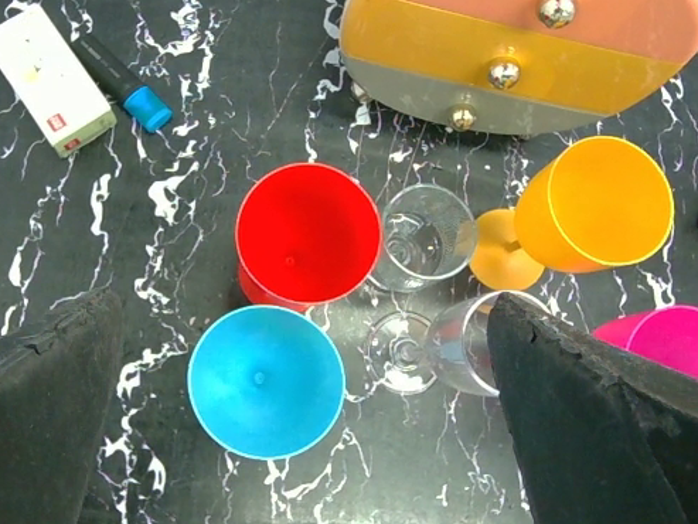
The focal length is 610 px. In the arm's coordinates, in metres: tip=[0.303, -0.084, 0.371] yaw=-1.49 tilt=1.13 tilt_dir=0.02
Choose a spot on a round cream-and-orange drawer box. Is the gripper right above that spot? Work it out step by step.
Round cream-and-orange drawer box: pixel (525, 17)
Where the gripper would land: (257, 355)
Offset right in the image: about 0.156 m
Offset up in the image: about 0.201 m
Image right, in the arm's axes = (cos(yaw), sin(yaw)) = (cos(-1.49), sin(-1.49)) = (0.081, -0.997)
Image up, in the arm's axes = (-sin(yaw), cos(yaw)) = (0.997, 0.081)
Move = offset right * image right + offset up * image up = 0.156 * (0.081, -0.997) + 0.201 * (0.997, 0.081) = (0.213, -0.139) m
New position = tip + move = (0.303, -0.084) + (0.213, -0.139) = (0.516, -0.223) m
Length of the move = sqrt(0.213^2 + (-0.139)^2) = 0.254 m
Lined up (within 0.02 m)? 0.254 >= 0.02, so no
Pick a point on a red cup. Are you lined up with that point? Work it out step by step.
Red cup: pixel (309, 225)
Where the gripper would land: (257, 355)
Offset right in the image: about 0.033 m
Offset up in the image: about 0.088 m
Image right, in the arm's axes = (cos(yaw), sin(yaw)) = (cos(-1.49), sin(-1.49)) = (0.081, -0.997)
Image up, in the arm's axes = (-sin(yaw), cos(yaw)) = (0.997, 0.081)
Move = offset right * image right + offset up * image up = 0.033 * (0.081, -0.997) + 0.088 * (0.997, 0.081) = (0.090, -0.026) m
New position = tip + move = (0.303, -0.084) + (0.090, -0.026) = (0.393, -0.110) m
Length of the move = sqrt(0.090^2 + (-0.026)^2) = 0.094 m
Lined up (within 0.02 m)? 0.094 >= 0.02, so no
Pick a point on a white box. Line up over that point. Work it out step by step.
White box: pixel (51, 81)
Where the gripper would land: (257, 355)
Offset right in the image: about -0.166 m
Offset up in the image: about 0.217 m
Image right, in the arm's axes = (cos(yaw), sin(yaw)) = (cos(-1.49), sin(-1.49)) = (0.081, -0.997)
Image up, in the arm's axes = (-sin(yaw), cos(yaw)) = (0.997, 0.081)
Move = offset right * image right + offset up * image up = -0.166 * (0.081, -0.997) + 0.217 * (0.997, 0.081) = (0.203, 0.183) m
New position = tip + move = (0.303, -0.084) + (0.203, 0.183) = (0.506, 0.099) m
Length of the move = sqrt(0.203^2 + 0.183^2) = 0.273 m
Lined up before the move (within 0.02 m)? 0.273 >= 0.02, so no
